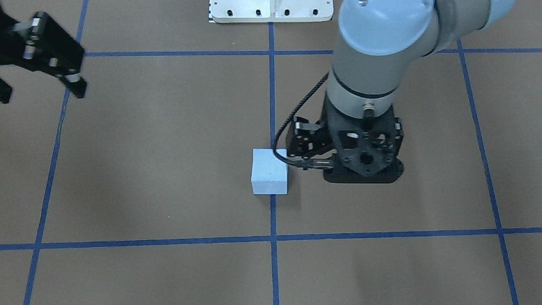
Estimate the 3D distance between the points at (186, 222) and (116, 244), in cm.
12.1
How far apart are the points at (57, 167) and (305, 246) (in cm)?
47.1
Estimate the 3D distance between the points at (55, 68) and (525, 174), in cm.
80.1
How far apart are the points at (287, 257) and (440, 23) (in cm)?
49.7
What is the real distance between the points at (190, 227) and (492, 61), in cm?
70.4
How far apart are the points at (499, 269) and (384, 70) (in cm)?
53.2
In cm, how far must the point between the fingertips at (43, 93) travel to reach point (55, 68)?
7.4
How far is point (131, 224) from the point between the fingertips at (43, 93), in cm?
34.8
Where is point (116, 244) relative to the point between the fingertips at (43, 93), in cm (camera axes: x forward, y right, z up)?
28.2, -3.2, -20.7
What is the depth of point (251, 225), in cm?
84.2
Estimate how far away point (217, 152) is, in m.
0.894
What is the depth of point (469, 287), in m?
0.814
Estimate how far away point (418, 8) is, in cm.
39.8
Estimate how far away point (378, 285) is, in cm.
81.1
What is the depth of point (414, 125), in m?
0.941
